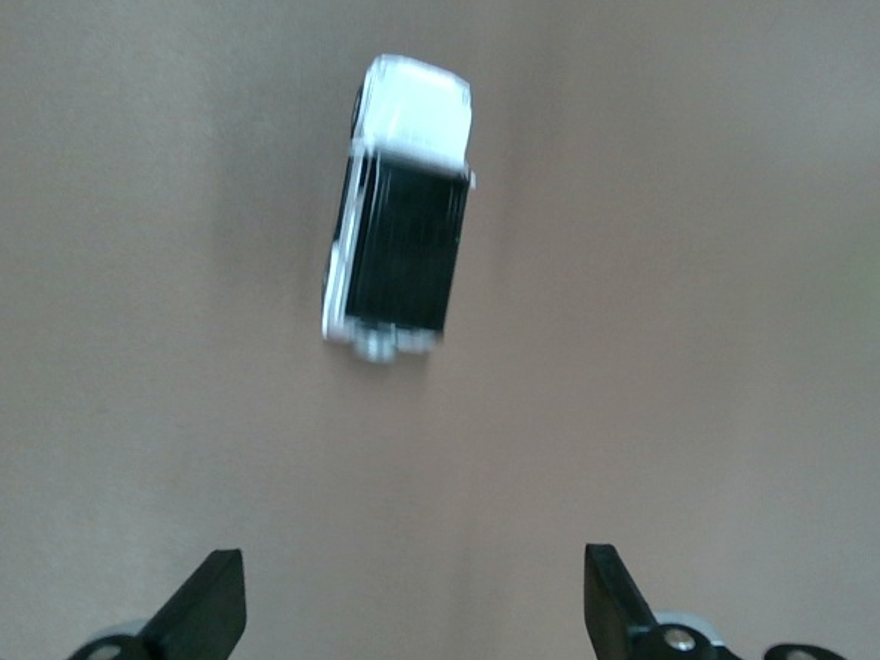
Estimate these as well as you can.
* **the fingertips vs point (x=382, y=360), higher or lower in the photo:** Lower.
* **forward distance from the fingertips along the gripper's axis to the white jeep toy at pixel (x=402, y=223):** 0.08 m.
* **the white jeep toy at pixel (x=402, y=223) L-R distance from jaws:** 0.01 m to the left.
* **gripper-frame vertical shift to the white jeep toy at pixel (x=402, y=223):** 0.10 m up.
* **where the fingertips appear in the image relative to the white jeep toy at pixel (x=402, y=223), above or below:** Below.
